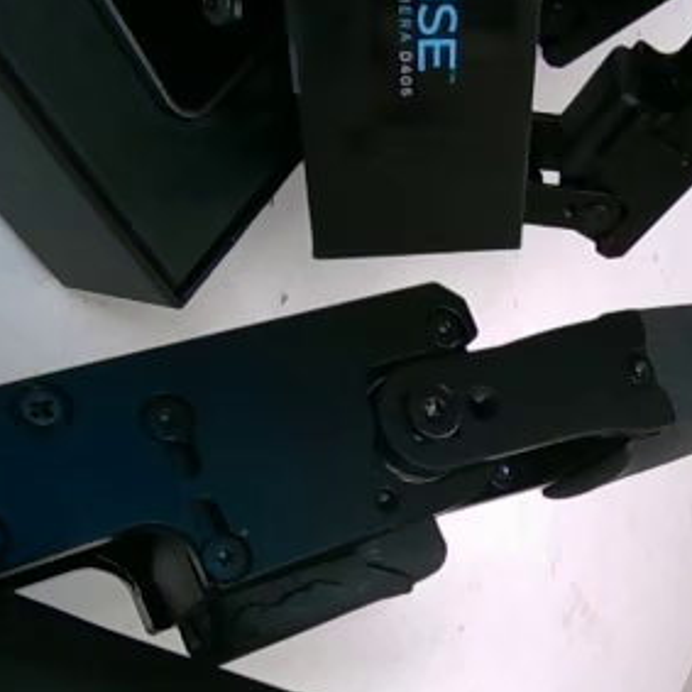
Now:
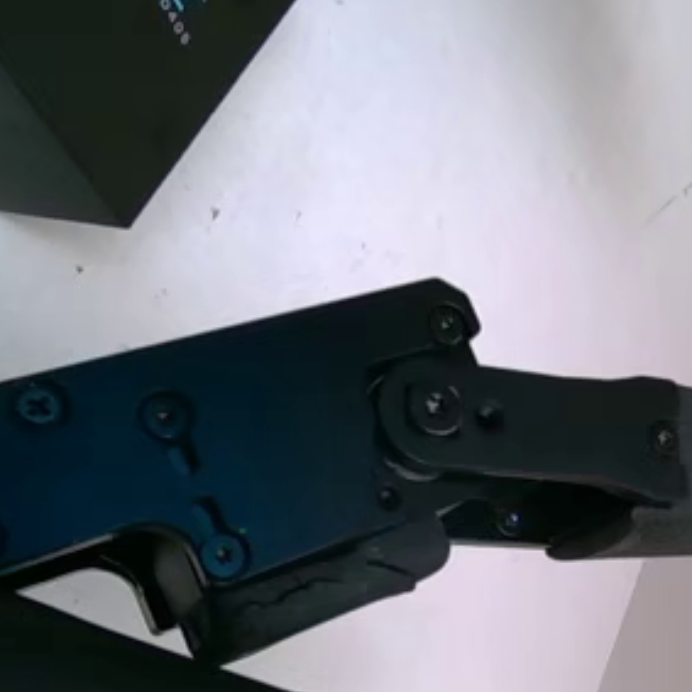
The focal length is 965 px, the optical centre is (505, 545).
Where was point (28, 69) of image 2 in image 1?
[100, 167]
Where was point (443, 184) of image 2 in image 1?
[522, 259]
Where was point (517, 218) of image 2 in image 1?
[595, 292]
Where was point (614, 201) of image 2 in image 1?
out of view
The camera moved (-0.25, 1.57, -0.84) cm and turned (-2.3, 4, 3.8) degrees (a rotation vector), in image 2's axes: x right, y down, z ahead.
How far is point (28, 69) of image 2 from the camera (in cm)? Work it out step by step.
In image 1: (100, 167)
Lens distortion: small
Without the rotation = (100, 167) rotated by (2.3, -4, -3.8) degrees = (-16, 139)
Disparity in y = 139 - 69 = 70 px
Pixels from centre = 139 - 545 = -406 px
Depth = (focal length * move down - pixels from centre * move ahead) / disparity = (965 * 1.57 - (-406) * (-0.84)) / 70 = (1515.05 - 341.04) / 70 = 1174.01 / 70 = 16.8 cm
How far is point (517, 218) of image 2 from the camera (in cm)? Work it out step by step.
In image 1: (595, 292)
Lens distortion: small
Without the rotation = (595, 292) rotated by (2.3, -4, -3.8) degrees = (510, 248)
Disparity in y = 248 - 218 = 30 px
Pixels from centre = 248 - 545 = -297 px
Depth = (focal length * move down - pixels from centre * move ahead) / disparity = (965 * 1.57 - (-297) * (-0.84)) / 30 = (1515.05 - 249.48) / 30 = 1265.57 / 30 = 42.2 cm
